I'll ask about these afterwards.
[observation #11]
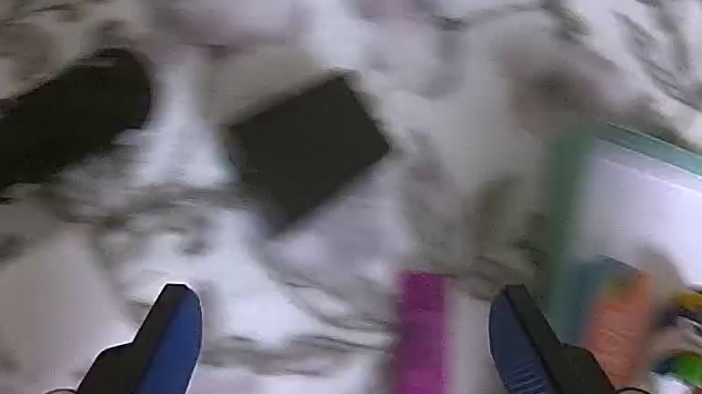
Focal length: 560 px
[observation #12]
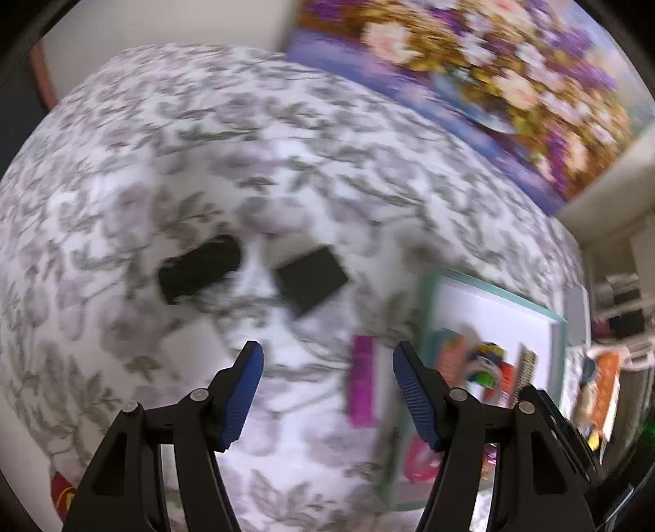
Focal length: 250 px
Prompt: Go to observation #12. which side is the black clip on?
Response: left

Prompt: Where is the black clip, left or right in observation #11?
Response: left

